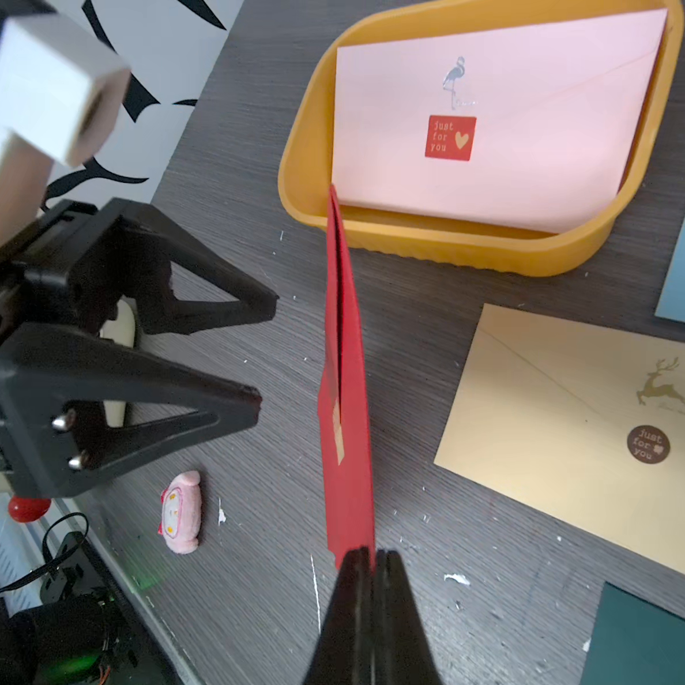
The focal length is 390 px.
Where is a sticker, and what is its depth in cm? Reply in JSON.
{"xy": [448, 128], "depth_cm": 27.2}
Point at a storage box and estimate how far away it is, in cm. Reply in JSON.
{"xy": [467, 243], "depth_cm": 22.9}
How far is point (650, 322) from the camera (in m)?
0.227
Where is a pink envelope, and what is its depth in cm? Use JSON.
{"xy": [487, 123], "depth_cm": 25.7}
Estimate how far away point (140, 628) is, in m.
0.345
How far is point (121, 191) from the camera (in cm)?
53.7
